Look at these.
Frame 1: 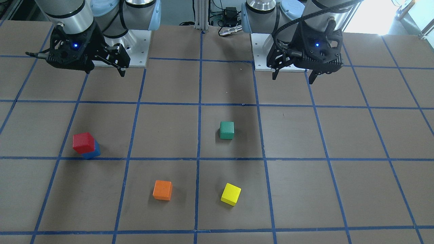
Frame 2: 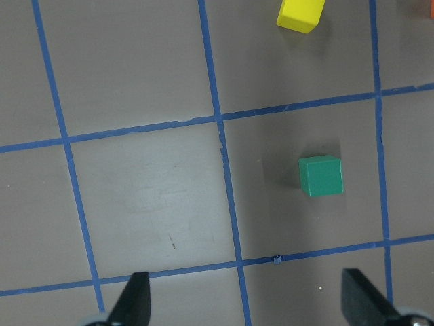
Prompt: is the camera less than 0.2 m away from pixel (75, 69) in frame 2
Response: No.

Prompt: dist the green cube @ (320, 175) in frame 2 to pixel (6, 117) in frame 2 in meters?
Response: 0.477 m.

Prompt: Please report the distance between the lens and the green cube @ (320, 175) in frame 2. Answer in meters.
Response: 0.440 m.

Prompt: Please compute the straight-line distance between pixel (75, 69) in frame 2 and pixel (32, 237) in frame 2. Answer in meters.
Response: 0.277 m.

